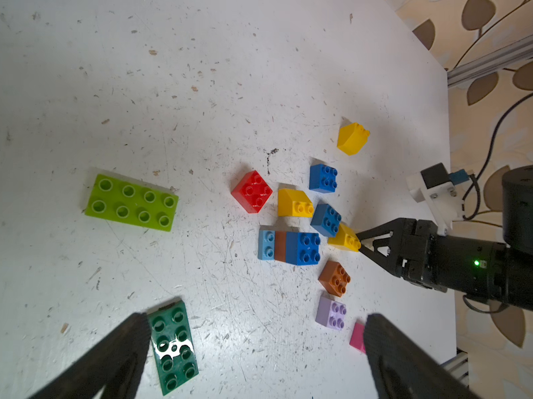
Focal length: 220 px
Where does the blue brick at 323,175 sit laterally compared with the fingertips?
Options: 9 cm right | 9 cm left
9 cm right
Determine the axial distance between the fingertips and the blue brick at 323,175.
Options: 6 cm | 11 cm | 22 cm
22 cm
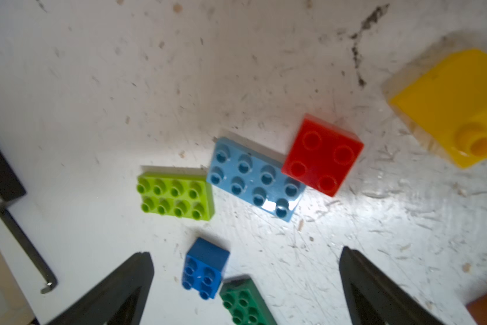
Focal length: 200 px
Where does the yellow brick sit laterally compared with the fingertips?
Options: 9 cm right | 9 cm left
9 cm right
